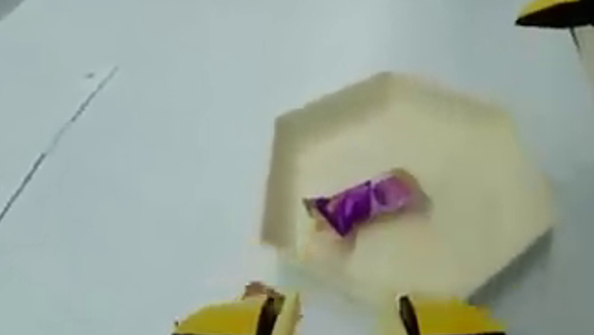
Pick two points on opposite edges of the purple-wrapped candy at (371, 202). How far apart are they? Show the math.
True size ≈ 7.6 cm
Endpoints: (319, 220), (418, 186)
Apparent size = √((418 − 319)² + (220 − 186)²) = 105 px
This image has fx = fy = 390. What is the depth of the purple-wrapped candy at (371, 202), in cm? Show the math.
Distance = focal length × true size ÷ apparent size = 390 × 7.6 ÷ 105 = 28.2 cm
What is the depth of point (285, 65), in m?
0.419
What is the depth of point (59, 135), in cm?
36.9
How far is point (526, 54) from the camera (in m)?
0.413
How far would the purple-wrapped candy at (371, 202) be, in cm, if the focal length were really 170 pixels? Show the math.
Distance = focal length × true size ÷ apparent size = 170 × 7.6 ÷ 105 = 12.3 cm
